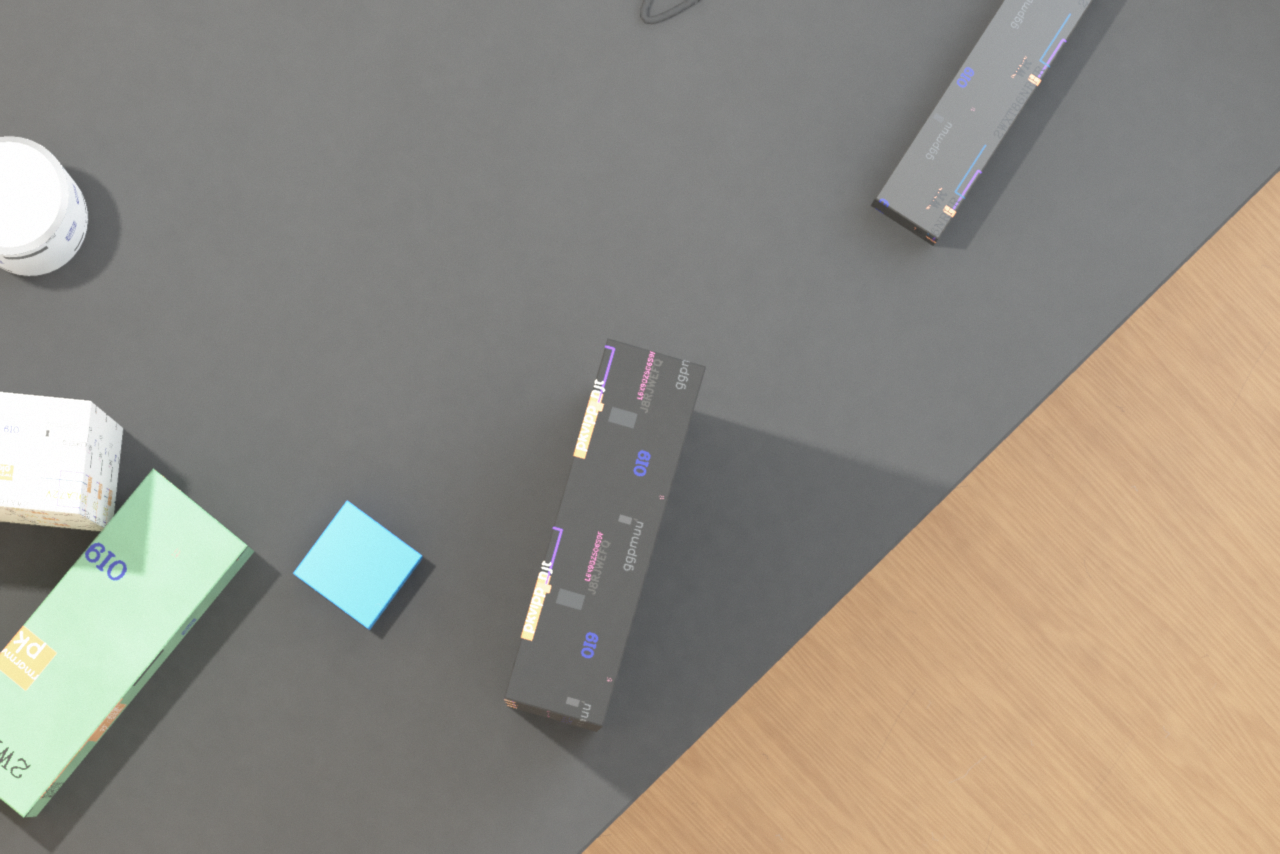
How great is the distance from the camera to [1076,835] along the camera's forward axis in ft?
11.302

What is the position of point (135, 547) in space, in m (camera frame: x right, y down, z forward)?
(-0.283, 0.068, 2.729)

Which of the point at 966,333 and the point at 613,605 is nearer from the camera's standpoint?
the point at 613,605

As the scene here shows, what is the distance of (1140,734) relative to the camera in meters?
3.451

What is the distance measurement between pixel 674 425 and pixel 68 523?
41.0 centimetres

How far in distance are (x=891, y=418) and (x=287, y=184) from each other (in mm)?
375

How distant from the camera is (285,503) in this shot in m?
2.801

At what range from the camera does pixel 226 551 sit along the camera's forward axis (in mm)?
2729

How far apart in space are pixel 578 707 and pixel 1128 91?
1.862 ft

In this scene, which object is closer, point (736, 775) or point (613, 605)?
point (613, 605)

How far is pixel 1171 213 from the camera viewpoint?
2.823 metres

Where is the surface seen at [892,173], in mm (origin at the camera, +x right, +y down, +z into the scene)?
(145, -145, 2784)

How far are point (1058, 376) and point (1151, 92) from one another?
175 millimetres

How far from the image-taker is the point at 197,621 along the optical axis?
2.795 m

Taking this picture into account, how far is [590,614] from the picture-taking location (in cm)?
250.5

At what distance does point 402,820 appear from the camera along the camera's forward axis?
2.789 metres

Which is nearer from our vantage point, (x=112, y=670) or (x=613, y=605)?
(x=613, y=605)
